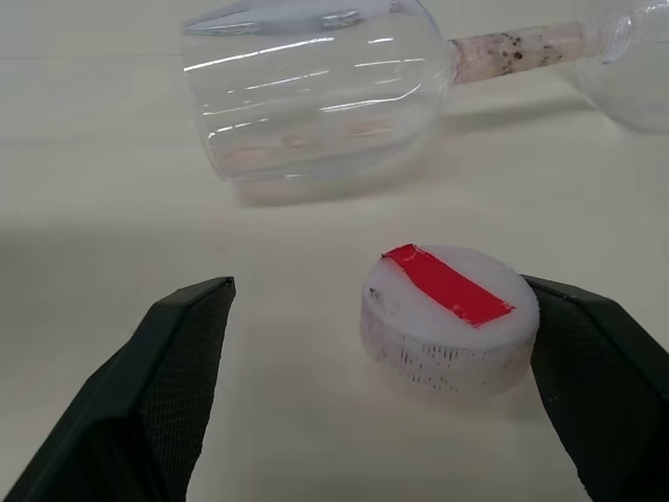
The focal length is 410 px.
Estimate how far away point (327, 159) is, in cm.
17.5
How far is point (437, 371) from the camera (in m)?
0.081
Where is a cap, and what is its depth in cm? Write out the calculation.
Pixel: (447, 316)
Edge pixels: (361, 309), (534, 338)
Span in the image = √((534 - 361)² + (338 - 309)²) = 175 px
Actual span ≈ 3.5 cm
Distance = focal length × actual span / span in the image = 410 × 3.5 / 175 = 8.2 cm
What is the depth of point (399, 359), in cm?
8.5
